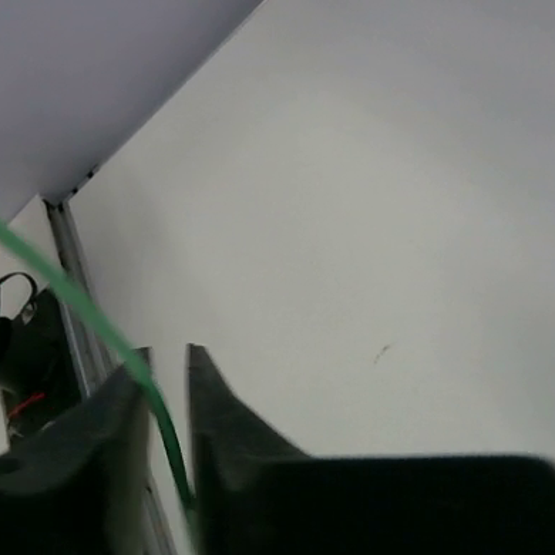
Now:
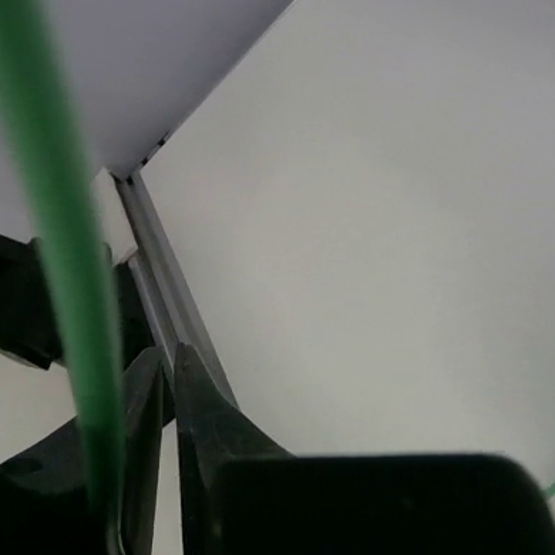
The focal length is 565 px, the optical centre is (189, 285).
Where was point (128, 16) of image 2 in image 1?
[61, 60]
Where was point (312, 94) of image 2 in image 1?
[215, 149]
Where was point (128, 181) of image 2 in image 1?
[59, 208]
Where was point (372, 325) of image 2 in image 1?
[243, 357]
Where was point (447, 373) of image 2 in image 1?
[292, 399]
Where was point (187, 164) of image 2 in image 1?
[110, 199]
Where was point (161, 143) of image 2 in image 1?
[90, 175]
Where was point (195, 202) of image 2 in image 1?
[115, 236]
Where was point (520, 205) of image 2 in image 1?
[354, 267]
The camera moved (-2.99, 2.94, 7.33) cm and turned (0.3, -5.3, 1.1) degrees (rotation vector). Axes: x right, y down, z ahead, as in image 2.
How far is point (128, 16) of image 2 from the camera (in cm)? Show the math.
In image 1: (61, 60)
Lens distortion: small
With the camera's turn undone = (61, 60) rotated by (-0.3, 5.3, -1.1) degrees = (111, 69)
Disparity in y = 69 - 16 = 53 px
Pixels from centre = 69 - 285 = -216 px
Depth = (focal length * move down - pixels from centre * move ahead) / disparity = (565 * 2.94 - (-216) * 7.33) / 53 = (1661.1 - (-1583.28)) / 53 = 3244.38 / 53 = 61.2 cm
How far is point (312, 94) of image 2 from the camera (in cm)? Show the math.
In image 1: (215, 149)
Lens distortion: small
With the camera's turn undone = (215, 149) rotated by (-0.3, 5.3, -1.1) degrees = (265, 150)
Disparity in y = 150 - 94 = 56 px
Pixels from centre = 150 - 285 = -135 px
Depth = (focal length * move down - pixels from centre * move ahead) / disparity = (565 * 2.94 - (-135) * 7.33) / 56 = (1661.1 - (-989.55)) / 56 = 2650.65 / 56 = 47.3 cm
